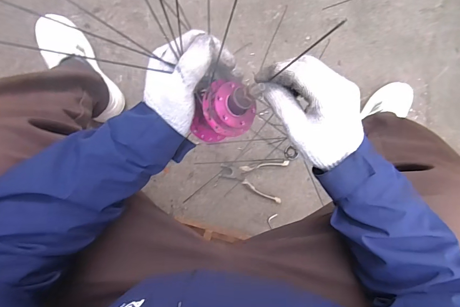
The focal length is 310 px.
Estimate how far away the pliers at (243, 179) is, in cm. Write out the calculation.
Edges: (220, 165), (281, 202)
True span across the view ≈ 19.8 cm
Span in the image = √((281 − 220)² + (202 − 165)²) = 71 px
Depth = focal length × true span / span in the image = 310 × 19.8 / 71 = 86.5 cm
